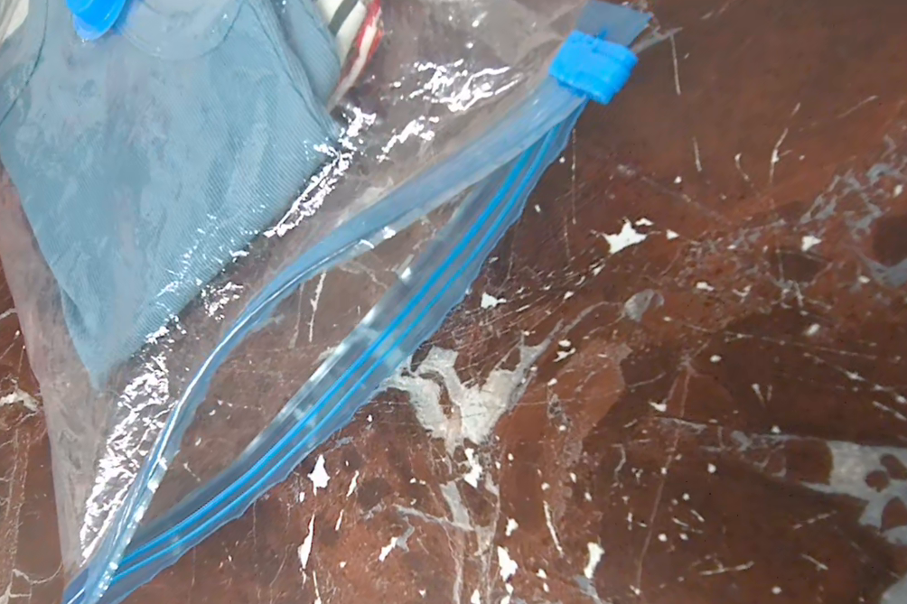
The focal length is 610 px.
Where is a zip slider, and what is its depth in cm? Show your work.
Pixel: (590, 65)
Endpoints: (560, 48), (625, 82)
Span in pixels = √((625 - 560)² + (82 - 48)²) = 73 px
Real span ≈ 2.5 cm
Depth = focal length · real span / span in pixels = 610 · 2.5 / 73 = 20.9 cm
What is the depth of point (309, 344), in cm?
26.5
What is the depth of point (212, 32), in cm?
27.7
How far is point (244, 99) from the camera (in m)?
0.268
